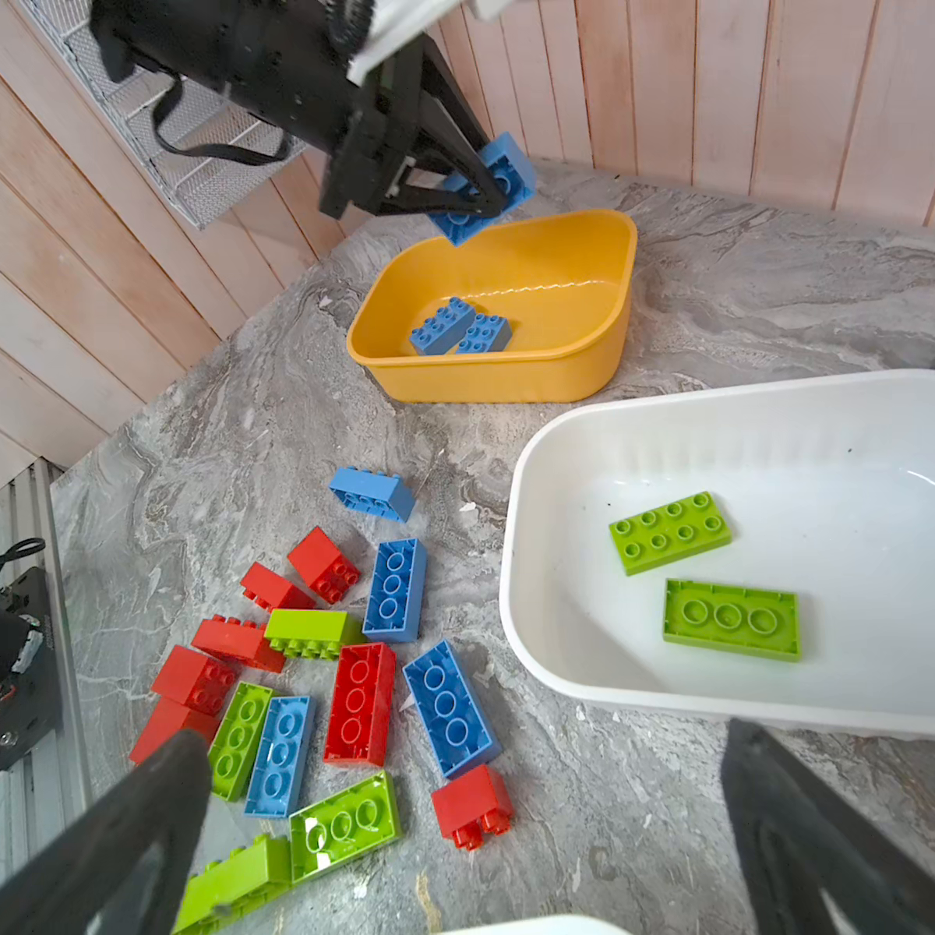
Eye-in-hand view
Which half of the photo would a careless crop have to discard to lose the white container at (906, 498), right or left? right
Starting from the middle of the photo, should the arm slide left or right to avoid the white container at (906, 498)? left
